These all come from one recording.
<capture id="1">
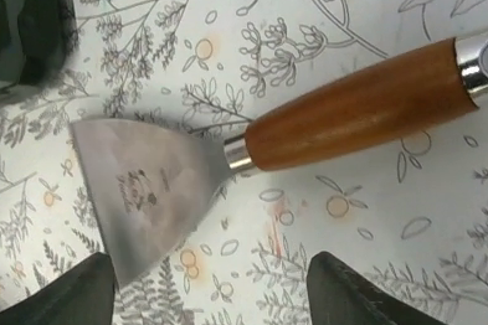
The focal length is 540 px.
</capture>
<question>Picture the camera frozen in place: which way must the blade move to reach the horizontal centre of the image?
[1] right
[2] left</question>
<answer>1</answer>
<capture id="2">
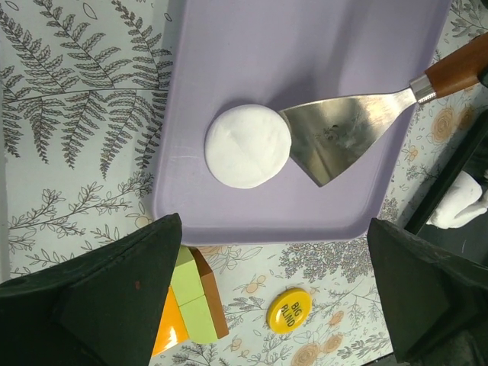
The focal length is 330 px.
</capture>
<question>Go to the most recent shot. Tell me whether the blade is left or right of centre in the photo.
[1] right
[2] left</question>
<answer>1</answer>
